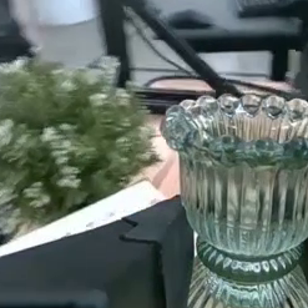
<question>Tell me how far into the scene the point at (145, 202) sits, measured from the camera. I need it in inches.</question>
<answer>11.4 in</answer>
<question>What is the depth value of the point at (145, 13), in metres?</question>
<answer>0.673 m</answer>
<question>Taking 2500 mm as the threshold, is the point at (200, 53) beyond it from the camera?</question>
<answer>no</answer>
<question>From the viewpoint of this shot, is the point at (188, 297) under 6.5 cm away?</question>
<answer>no</answer>
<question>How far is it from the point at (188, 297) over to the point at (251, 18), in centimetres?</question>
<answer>103.7 cm</answer>
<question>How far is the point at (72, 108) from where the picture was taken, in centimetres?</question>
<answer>36.3 cm</answer>
